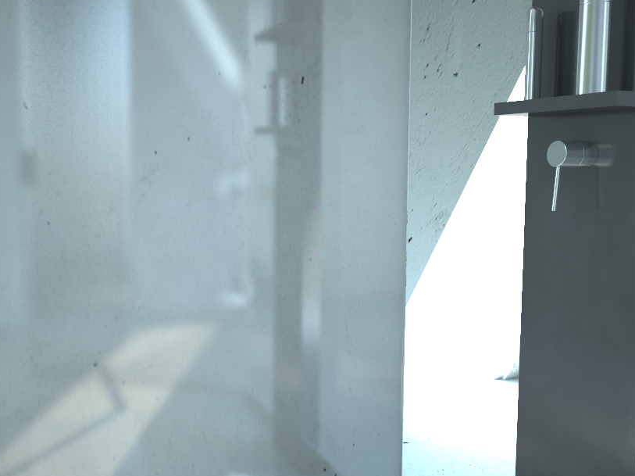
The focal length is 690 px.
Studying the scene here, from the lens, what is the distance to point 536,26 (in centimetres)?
107

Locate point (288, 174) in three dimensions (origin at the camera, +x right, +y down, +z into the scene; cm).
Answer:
(-6, -14, 152)

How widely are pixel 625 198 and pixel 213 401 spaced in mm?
934

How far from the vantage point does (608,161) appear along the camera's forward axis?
1018 millimetres

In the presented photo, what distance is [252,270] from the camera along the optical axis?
1.51 m

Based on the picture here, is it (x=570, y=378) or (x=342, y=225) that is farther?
(x=342, y=225)

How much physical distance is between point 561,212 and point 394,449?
2.78ft

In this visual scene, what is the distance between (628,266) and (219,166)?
816mm

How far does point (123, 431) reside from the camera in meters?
1.44

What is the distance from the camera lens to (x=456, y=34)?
1438 mm

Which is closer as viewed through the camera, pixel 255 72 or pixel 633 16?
pixel 633 16

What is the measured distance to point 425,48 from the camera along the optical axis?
155 centimetres

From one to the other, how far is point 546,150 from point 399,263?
0.60 meters

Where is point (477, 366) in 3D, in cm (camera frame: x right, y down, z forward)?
(33, 26, 143)

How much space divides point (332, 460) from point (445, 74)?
921 millimetres

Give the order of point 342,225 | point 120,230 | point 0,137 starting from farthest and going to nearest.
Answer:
point 342,225 → point 120,230 → point 0,137

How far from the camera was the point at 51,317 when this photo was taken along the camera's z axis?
1.35 metres

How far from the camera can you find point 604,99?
93cm

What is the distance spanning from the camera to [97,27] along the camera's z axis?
1.32 m

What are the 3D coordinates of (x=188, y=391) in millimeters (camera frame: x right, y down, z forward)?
(-276, 329, 1483)

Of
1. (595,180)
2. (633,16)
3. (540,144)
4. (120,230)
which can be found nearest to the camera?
(633,16)

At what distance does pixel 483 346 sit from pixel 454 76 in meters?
0.56
